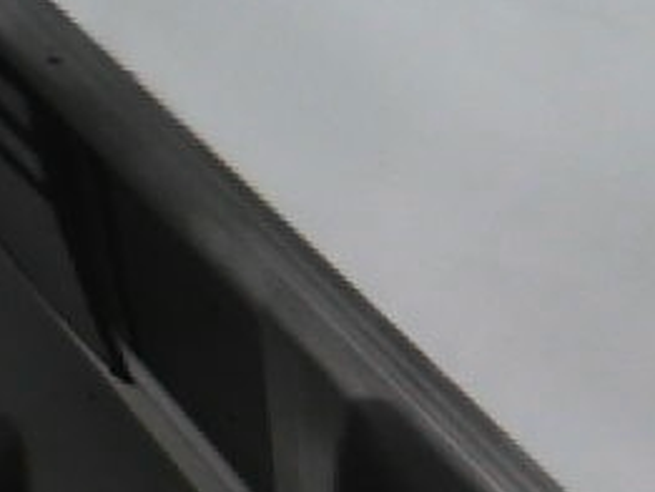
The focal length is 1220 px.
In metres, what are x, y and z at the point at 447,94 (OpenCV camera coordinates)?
(0.024, -0.030, 0.249)

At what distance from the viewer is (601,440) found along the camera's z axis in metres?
0.233

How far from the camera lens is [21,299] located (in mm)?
1275

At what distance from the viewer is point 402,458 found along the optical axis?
0.334 ft

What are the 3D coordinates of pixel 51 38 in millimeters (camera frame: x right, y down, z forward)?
(-70, -53, 305)

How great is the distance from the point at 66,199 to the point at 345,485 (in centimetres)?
43.7

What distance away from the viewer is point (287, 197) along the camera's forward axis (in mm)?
269

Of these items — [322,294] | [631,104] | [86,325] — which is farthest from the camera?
[86,325]

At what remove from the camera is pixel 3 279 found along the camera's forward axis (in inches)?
50.76

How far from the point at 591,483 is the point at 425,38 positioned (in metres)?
0.091

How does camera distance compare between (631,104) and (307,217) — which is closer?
(631,104)

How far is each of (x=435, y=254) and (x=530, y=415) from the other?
0.035 meters

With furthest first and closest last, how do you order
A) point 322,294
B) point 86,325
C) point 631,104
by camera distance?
1. point 86,325
2. point 322,294
3. point 631,104

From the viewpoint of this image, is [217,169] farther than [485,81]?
Yes

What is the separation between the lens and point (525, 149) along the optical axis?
240 millimetres

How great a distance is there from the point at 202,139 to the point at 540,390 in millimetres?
95

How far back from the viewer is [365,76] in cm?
25.9

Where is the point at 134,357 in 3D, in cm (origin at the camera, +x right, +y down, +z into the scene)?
(-10.4, 6.0, 65.7)

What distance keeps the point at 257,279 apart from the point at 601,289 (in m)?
0.073

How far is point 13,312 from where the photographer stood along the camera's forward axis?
1.268m

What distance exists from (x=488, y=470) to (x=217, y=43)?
111 millimetres

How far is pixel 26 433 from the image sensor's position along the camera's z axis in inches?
46.96
